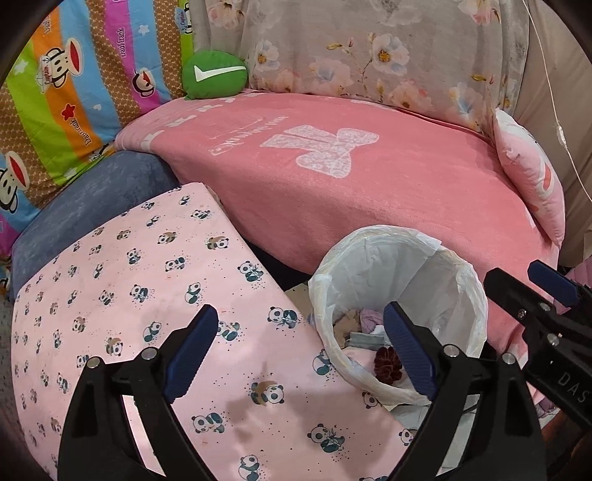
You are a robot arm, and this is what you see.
Looking at this photo, would you say the surface at [379, 76] is nearer to the camera than the surface at [353, 386]? True or false?
=> False
Quick one: depth of the surface at [177, 276]?
=> Approx. 0.288m
Which sits closer to the camera, the surface at [284, 50] or the surface at [320, 228], in this frame?
=> The surface at [320, 228]
How far away does the surface at [468, 329] sit from the point where this was shot?
=> Approx. 0.233m
Can you tell how far the surface at [202, 387] is from the camera?
=> Approx. 0.191m
How far is it from the surface at [353, 386] over to the surface at [320, 228]?
=> Approx. 0.278m
